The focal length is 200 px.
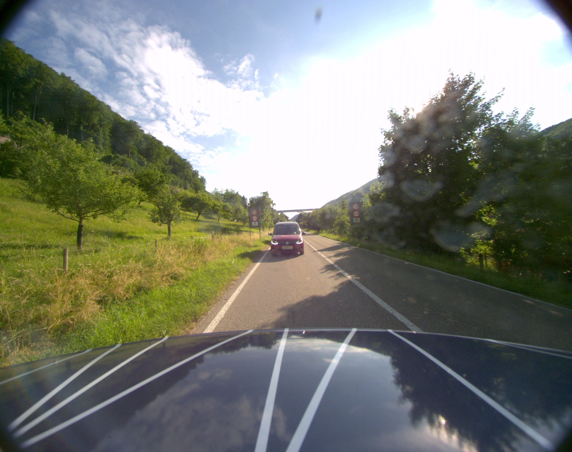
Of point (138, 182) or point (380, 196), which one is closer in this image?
point (380, 196)

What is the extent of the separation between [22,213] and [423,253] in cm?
2963

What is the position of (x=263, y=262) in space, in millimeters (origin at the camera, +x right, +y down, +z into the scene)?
(-1102, 1588, 9351)

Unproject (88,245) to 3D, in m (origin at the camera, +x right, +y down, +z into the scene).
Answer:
(-11.16, 1.00, 11.29)

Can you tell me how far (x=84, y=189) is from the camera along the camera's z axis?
7.80 m

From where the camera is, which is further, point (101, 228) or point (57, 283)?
point (101, 228)

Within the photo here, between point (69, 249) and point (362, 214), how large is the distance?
1926cm

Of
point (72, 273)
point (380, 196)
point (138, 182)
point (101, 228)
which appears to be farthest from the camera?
point (138, 182)

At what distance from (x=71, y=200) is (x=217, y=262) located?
20.8 feet

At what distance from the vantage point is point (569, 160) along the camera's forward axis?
575 cm

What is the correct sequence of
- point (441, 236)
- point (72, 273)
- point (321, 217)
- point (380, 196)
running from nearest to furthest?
point (72, 273) < point (441, 236) < point (380, 196) < point (321, 217)

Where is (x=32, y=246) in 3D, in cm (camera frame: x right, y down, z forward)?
(-1175, 84, 928)

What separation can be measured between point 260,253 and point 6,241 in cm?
1143

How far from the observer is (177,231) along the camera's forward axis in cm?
2479

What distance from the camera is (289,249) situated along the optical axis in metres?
10.1

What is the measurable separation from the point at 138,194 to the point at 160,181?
34.2 metres

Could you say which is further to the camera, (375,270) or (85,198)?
(85,198)

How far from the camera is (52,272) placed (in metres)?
5.11

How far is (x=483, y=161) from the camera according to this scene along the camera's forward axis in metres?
8.71

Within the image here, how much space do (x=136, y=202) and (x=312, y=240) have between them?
15.8m

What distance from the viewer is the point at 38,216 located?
1551 cm

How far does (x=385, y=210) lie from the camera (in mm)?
11462

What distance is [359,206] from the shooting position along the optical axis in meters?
17.4
